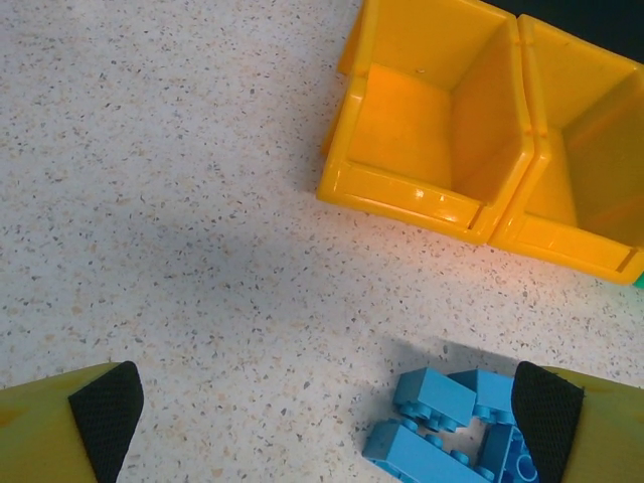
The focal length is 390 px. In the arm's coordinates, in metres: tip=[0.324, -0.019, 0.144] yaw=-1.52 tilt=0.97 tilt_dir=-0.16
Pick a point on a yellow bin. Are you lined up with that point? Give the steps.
Yellow bin: at (430, 145)
Going straight down, the gripper lands at: (255, 412)
Error right in the image ≈ 0.127 m
Error up in the image ≈ 0.206 m
Image right, in the arm's axes = (cos(yaw), sin(yaw)) = (cos(-1.52), sin(-1.52)) = (0.051, -0.999)
Image up, in the arm's axes = (-sin(yaw), cos(yaw)) = (0.999, 0.051)
Move = error right × image right + error up × image up = 0.127 × (0.051, -0.999) + 0.206 × (0.999, 0.051) = (0.212, -0.116) m
Goal = tip + move = (0.324, -0.019) + (0.212, -0.116) = (0.536, -0.135) m
Length of the move = √(0.212² + (-0.116)²) = 0.242 m
Lined up (within 0.02 m)? 0.242 ≥ 0.02, so no
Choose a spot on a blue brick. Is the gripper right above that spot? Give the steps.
Blue brick: at (428, 396)
Going straight down, the gripper lands at: (255, 412)
Error right in the image ≈ 0.086 m
Error up in the image ≈ 0.008 m
Image right, in the arm's axes = (cos(yaw), sin(yaw)) = (cos(-1.52), sin(-1.52)) = (0.051, -0.999)
Image up, in the arm's axes = (-sin(yaw), cos(yaw)) = (0.999, 0.051)
Move = error right × image right + error up × image up = 0.086 × (0.051, -0.999) + 0.008 × (0.999, 0.051) = (0.012, -0.086) m
Goal = tip + move = (0.324, -0.019) + (0.012, -0.086) = (0.336, -0.105) m
Length of the move = √(0.012² + (-0.086)²) = 0.087 m
Lined up (within 0.02 m)? 0.087 ≥ 0.02, so no
